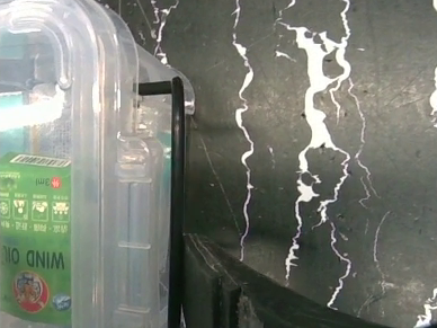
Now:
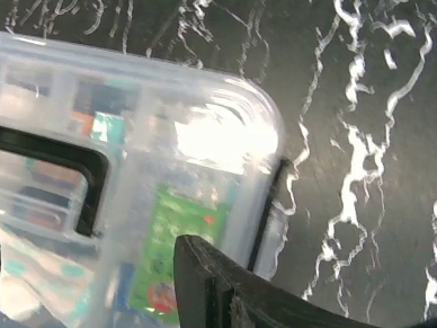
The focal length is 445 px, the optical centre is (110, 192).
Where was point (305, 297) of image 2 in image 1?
[292, 255]
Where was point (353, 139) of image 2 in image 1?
[302, 41]
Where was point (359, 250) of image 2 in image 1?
[345, 179]
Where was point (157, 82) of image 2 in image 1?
out of view
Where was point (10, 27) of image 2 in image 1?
out of view
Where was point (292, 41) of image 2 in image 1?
out of view
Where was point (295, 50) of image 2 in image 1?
out of view
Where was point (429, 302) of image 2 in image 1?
out of view
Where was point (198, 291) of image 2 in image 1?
on the gripper
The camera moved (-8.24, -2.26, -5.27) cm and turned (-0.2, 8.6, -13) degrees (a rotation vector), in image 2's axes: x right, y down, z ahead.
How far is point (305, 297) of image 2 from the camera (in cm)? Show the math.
Match in image 1: (292, 255)
Lens distortion: small
With the camera's turn undone = (292, 255) rotated by (0.2, -8.6, 13) degrees = (201, 281)
Disparity in x = 201 - 305 = -104 px
Pixels from centre = 201 - 110 = 91 px
Depth = (focal length · move right - pixels from centre · move ahead) / disparity = (445 · (-8.24) - 91 · (-5.27)) / (-104) = (-3666.8 - (-479.57)) / (-104) = -3187.23 / (-104) = 30.6 cm
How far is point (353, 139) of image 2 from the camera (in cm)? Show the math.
Match in image 1: (302, 41)
Lens distortion: small
With the camera's turn undone = (302, 41) rotated by (0.2, -8.6, 13) degrees = (255, 85)
Disparity in x = 255 - 353 = -98 px
Pixels from centre = 255 - 110 = 145 px
Depth = (focal length · move right - pixels from centre · move ahead) / disparity = (445 · (-8.24) - 145 · (-5.27)) / (-98) = (-3666.8 - (-764.15)) / (-98) = -2902.65 / (-98) = 29.6 cm
